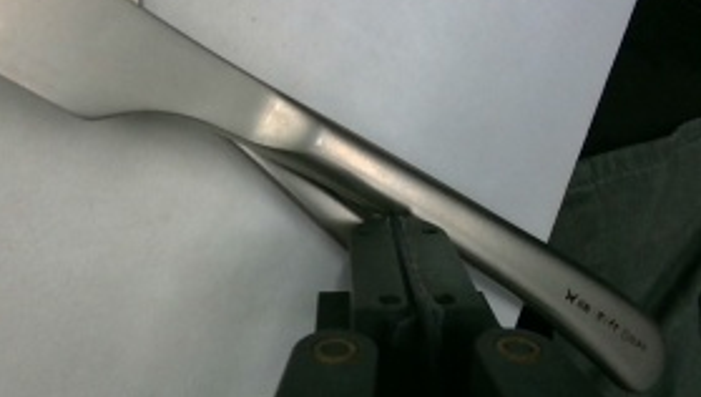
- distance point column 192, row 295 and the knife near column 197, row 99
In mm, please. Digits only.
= 37
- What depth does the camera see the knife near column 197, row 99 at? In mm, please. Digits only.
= 102
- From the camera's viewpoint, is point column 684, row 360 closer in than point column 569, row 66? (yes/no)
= No.
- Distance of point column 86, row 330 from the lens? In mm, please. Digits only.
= 98
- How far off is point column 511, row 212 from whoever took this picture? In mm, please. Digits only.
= 123
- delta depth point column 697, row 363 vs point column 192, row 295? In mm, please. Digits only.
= 89
